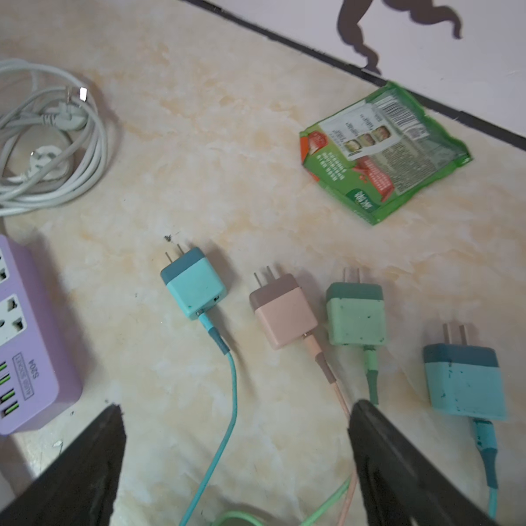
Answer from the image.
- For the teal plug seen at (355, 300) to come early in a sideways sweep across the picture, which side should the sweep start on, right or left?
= right
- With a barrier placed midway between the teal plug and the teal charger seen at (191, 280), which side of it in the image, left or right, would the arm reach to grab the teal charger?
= left
